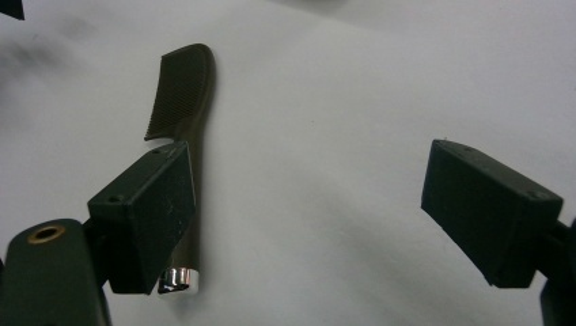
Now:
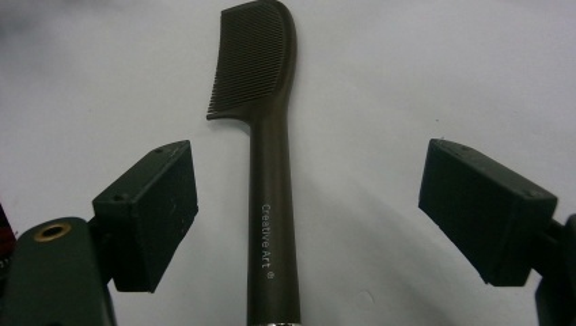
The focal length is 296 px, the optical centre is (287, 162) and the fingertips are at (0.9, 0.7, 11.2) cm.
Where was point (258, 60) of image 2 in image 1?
[186, 90]
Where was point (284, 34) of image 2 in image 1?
[205, 68]
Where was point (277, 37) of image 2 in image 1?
[200, 71]
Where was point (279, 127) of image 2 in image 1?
[195, 141]
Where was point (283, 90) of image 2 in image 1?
[200, 112]
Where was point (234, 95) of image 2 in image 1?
[166, 120]
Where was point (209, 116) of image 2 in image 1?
[147, 137]
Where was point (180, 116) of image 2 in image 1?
[125, 140]
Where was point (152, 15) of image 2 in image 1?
[107, 64]
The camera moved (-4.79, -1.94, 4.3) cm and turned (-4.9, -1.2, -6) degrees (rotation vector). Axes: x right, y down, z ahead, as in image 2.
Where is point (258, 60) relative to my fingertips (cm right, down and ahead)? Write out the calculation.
Match in image 1: (186, 90)
Lens distortion: small
Corrected for the turn = (186, 90) rotated by (4.9, 1.2, 6) degrees = (200, 53)
Parallax in x = 200 - 258 = -58 px
Pixels from centre = 200 - 287 = -87 px
Depth = (focal length · move right - pixels from centre · move ahead) / parallax = (296 · (-4.79) - (-87) · 4.3) / (-58) = (-1417.84 - (-374.1)) / (-58) = -1043.74 / (-58) = 18.0 cm
Right of the camera = (x - centre x) · depth / focal length = (258 - 287) · 18.0 / 296 = -1.8 cm
Down from the camera = (y - centre y) · depth / focal length = (60 - 162) · 18.0 / 296 = -6.2 cm
From the fingertips = (right, down, depth) - fingertips = (-1.8, -6.2, 18.0) - (0.9, 0.7, 11.2) = (-2.7, -6.9, 6.8) cm
If I closed now, would that point be between the fingertips? no
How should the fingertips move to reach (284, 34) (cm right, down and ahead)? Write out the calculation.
Match in image 1: (205, 68)
Lens distortion: small
Corrected for the turn = (205, 68) rotated by (4.9, 1.2, 6) degrees = (221, 32)
Parallax in x = 221 - 284 = -63 px
Pixels from centre = 221 - 287 = -66 px
Depth = (focal length · move right - pixels from centre · move ahead) / parallax = (296 · (-4.79) - (-66) · 4.3) / (-63) = (-1417.84 - (-283.8)) / (-63) = -1134.04 / (-63) = 18.0 cm
Right of the camera = (x - centre x) · depth / focal length = (284 - 287) · 18.0 / 296 = -0.2 cm
Down from the camera = (y - centre y) · depth / focal length = (34 - 162) · 18.0 / 296 = -7.8 cm
From the fingertips = (right, down, depth) - fingertips = (-0.2, -7.8, 18.0) - (0.9, 0.7, 11.2) = (-1.1, -8.5, 6.8) cm
If I closed now, would that point be between the fingertips? no
